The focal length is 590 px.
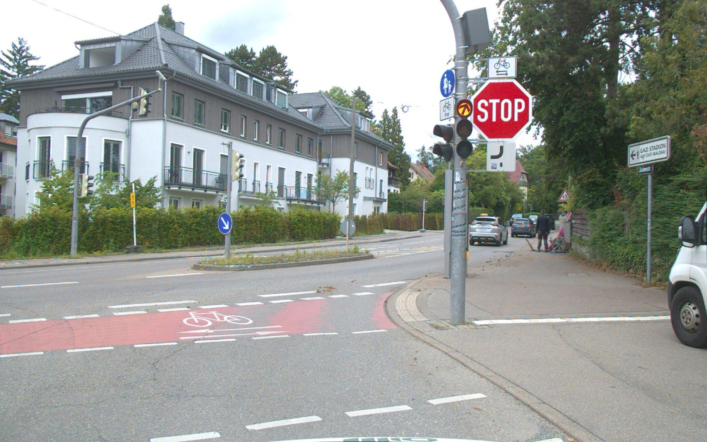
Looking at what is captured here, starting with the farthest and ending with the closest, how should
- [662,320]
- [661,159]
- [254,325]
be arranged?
[661,159], [662,320], [254,325]

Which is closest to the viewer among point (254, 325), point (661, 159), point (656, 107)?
point (254, 325)

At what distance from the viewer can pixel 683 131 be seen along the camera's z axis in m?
13.4

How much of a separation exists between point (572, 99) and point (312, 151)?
3638 cm

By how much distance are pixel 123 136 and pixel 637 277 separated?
99.6ft

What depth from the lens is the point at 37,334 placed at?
7670 mm

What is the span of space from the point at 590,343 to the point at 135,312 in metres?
6.72

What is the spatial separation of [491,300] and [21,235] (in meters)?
20.6

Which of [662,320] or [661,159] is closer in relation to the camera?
[662,320]

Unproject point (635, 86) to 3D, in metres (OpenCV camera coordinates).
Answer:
(6.59, -2.98, 14.21)

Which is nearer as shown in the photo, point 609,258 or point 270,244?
point 609,258

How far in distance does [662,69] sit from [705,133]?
2.73 meters

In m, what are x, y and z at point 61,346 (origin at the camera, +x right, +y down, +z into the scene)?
(-3.44, 1.42, 6.86)

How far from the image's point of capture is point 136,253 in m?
26.3

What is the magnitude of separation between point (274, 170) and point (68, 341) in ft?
131

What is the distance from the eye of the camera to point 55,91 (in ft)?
126

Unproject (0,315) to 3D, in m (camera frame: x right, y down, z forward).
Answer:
(-5.44, 1.42, 9.01)

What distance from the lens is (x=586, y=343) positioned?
7.54 meters

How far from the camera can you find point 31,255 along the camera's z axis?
24.1 metres

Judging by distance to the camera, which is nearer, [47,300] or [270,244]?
[47,300]

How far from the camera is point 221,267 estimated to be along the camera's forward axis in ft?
54.1

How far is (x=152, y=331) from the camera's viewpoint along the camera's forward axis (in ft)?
26.1

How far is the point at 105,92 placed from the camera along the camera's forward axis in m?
37.0
